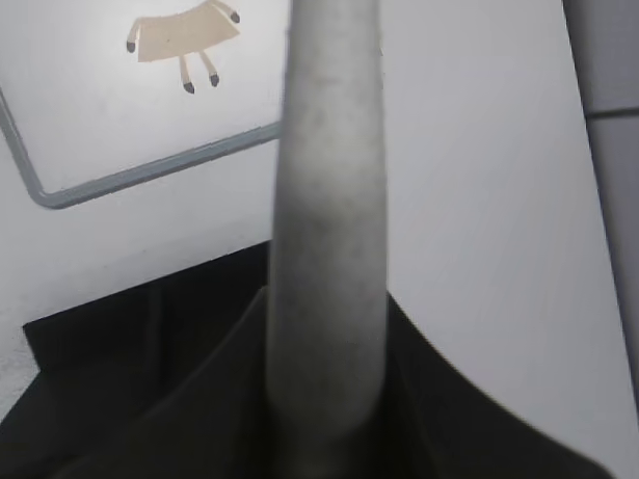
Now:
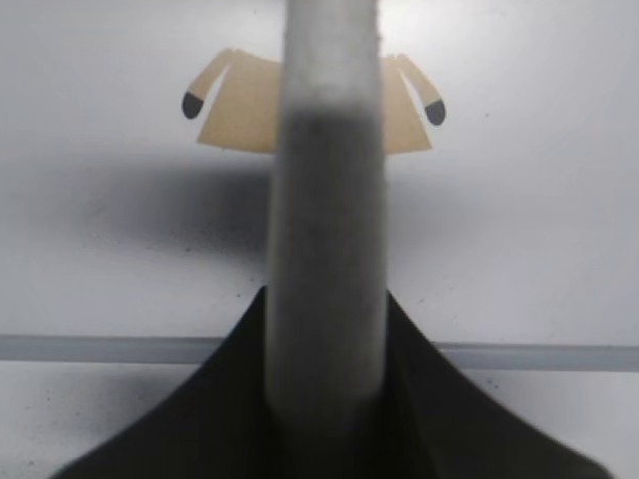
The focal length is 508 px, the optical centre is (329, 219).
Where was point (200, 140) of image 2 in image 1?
[140, 60]
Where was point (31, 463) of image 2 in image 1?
[109, 262]
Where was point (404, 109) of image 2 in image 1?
[221, 20]
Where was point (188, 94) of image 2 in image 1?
[128, 42]
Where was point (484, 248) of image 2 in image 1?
[278, 69]
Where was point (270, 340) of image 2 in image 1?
on the gripper
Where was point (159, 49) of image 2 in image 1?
[109, 26]
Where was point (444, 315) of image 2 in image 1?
[272, 100]
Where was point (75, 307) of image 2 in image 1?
[108, 160]
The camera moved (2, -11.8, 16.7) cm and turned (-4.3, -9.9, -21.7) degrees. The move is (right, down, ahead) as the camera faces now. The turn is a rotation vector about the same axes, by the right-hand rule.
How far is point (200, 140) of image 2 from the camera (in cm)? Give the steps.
Match in image 1: (140, 60)
Lens distortion: small
Corrected for the turn = (140, 60) rotated by (4.3, 9.9, 21.7) degrees = (306, -18)
Shift in y = -18 - 140 = -158 px
Pixels from centre = -18 - 219 = -237 px
Depth = (focal length · move down - pixels from centre · move ahead) / shift = (508 · (-11.8) - (-237) · 16.7) / (-158) = (-5994.4 - (-3957.9)) / (-158) = -2036.5 / (-158) = 12.9 cm
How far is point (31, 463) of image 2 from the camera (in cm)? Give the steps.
Match in image 1: (109, 262)
Lens distortion: small
Corrected for the turn = (109, 262) rotated by (4.3, 9.9, 21.7) degrees = (211, 159)
Shift in y = 159 - 463 = -304 px
Pixels from centre = 159 - 219 = -60 px
Depth = (focal length · move down - pixels from centre · move ahead) / shift = (508 · (-11.8) - (-60) · 16.7) / (-304) = (-5994.4 - (-1002)) / (-304) = -4992.4 / (-304) = 16.4 cm
